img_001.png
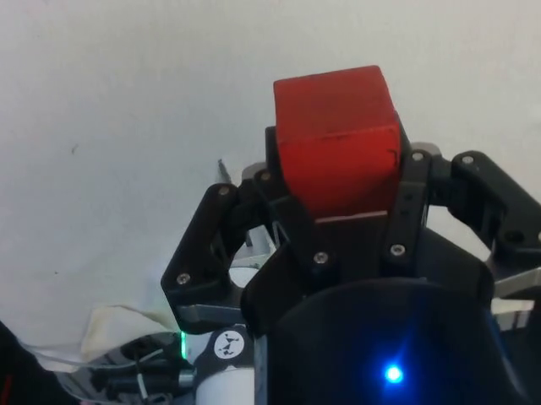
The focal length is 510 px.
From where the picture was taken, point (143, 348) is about 0.811 metres away.
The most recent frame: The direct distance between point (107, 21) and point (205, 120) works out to 0.134 metres.
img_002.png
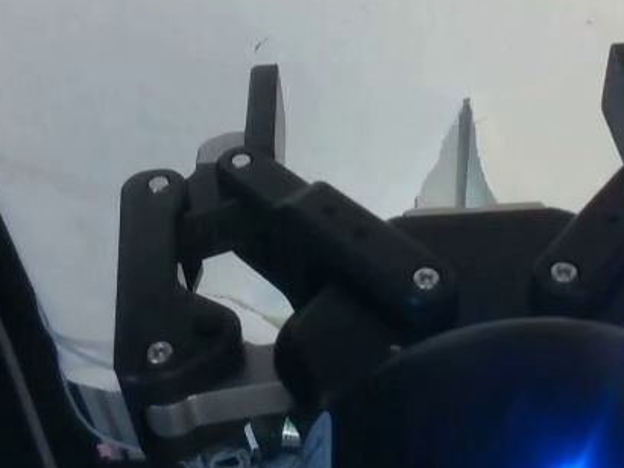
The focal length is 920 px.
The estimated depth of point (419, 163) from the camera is 0.723 metres.
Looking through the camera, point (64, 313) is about 0.879 metres away.
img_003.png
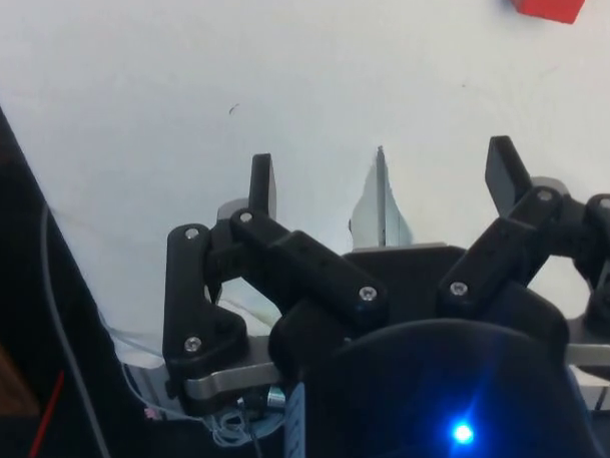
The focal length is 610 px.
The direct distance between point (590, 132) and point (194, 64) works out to 0.397 metres.
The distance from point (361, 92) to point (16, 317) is 0.911 metres.
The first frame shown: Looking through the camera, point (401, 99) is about 0.554 metres away.
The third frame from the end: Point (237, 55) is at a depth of 0.500 metres.
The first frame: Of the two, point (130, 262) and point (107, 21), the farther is point (130, 262).
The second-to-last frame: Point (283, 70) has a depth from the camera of 0.662 metres.
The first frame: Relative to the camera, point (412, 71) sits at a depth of 0.531 metres.
